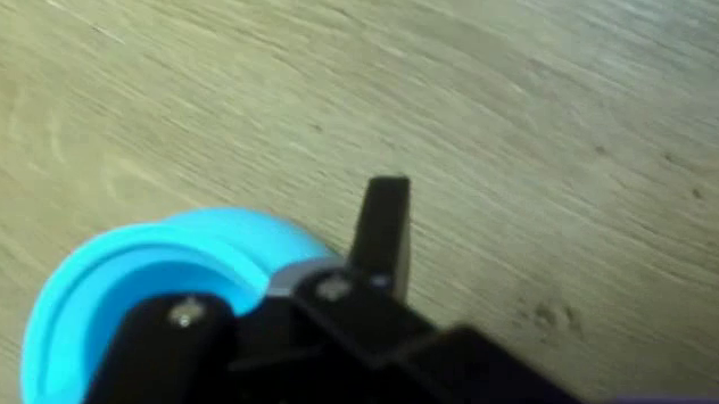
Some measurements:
Q: In this picture, how far from the camera is the bowl near (49, 339), in centimeters? Roughly is fine.
A: 29 cm
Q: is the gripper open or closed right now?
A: can't tell from this view
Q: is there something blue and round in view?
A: yes, there's a bright blue round container at the lower left.
Q: So how far away from us is the point at (67, 10) in this picture, in centimeters? Roughly is fine.
A: 35 cm
Q: Where along the depth axis is the point at (575, 279), counting from the camera, in centimeters? Roughly is fine.
A: 28 cm
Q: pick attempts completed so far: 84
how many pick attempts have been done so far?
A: 84 pick attempts have been completed so far.
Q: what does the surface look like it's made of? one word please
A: wood
